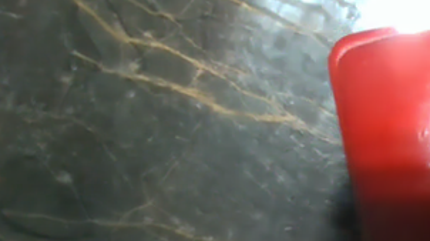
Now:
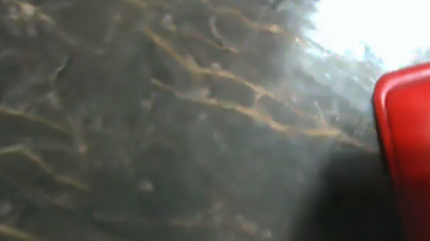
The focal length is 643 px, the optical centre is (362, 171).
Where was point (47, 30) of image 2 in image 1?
out of view
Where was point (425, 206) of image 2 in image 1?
[386, 204]
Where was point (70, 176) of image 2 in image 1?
out of view
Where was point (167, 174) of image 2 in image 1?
[89, 164]
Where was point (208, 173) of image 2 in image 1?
[138, 164]
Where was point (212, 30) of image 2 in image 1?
out of view
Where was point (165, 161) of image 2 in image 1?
[88, 149]
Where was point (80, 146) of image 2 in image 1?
out of view
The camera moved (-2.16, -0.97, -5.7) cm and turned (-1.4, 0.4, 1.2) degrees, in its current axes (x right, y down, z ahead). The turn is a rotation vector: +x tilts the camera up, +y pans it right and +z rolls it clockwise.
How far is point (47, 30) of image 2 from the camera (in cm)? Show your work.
Same point in image 1: out of view, so can't triangulate
Estimated depth ≈ 34.8 cm
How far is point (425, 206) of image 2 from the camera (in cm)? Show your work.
Same point in image 1: (386, 204)
Lens distortion: small
With the camera's turn undone = (386, 204) rotated by (1.4, -0.4, -1.2) degrees = (382, 188)
Parallax in x = 382 − 425 = -43 px
Pixels from centre = 382 − 362 = 20 px
Depth = (focal length × move right − pixels from centre × move ahead) / parallax = (643 × (-2.16) − 20 × (-5.7)) / (-43) = (-1388.88 − (-114)) / (-43) = -1274.88 / (-43) = 29.6 cm
